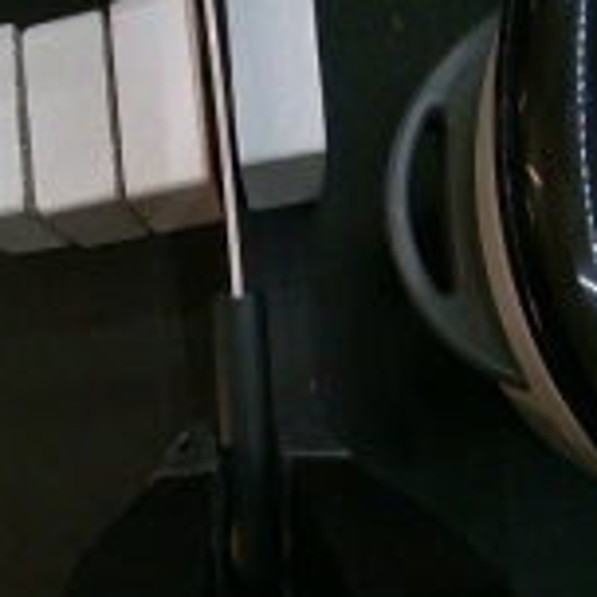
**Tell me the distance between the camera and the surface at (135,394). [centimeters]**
~18.3 cm

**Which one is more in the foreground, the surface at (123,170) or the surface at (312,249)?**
the surface at (123,170)

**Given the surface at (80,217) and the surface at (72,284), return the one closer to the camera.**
the surface at (80,217)

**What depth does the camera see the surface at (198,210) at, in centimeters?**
~16.9 cm

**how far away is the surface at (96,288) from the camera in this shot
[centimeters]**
~18.7 cm

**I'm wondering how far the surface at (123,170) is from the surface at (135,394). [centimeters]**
~5.9 cm

